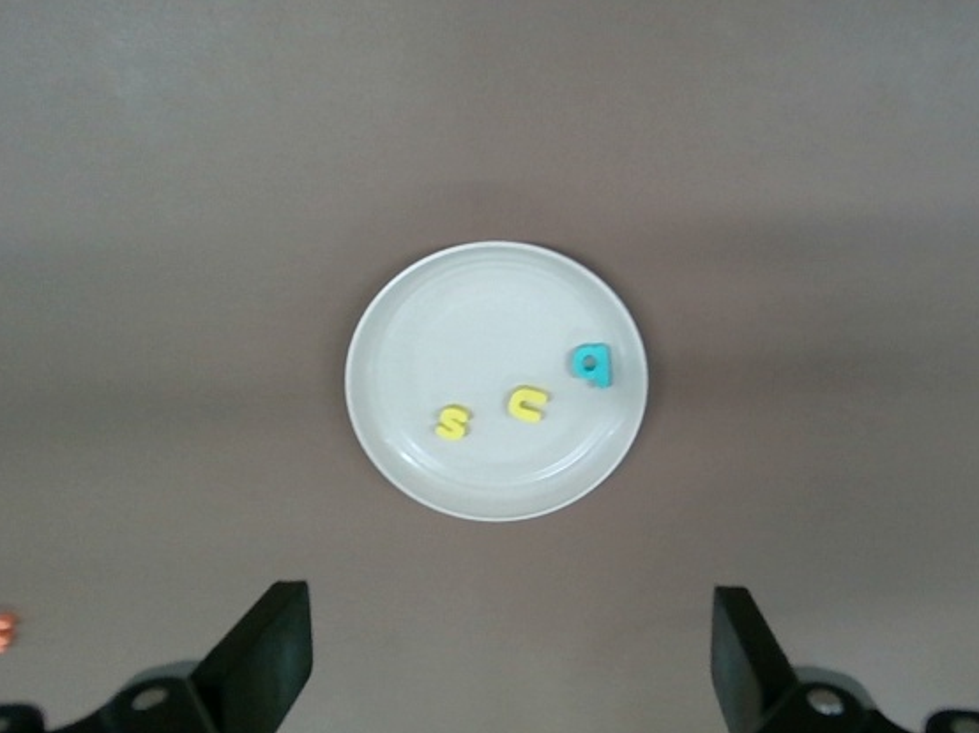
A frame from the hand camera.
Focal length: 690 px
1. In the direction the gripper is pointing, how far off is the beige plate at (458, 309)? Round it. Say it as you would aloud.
Thirty centimetres.
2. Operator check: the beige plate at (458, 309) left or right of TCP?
Left.
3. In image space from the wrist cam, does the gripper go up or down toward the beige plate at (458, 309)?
Up.
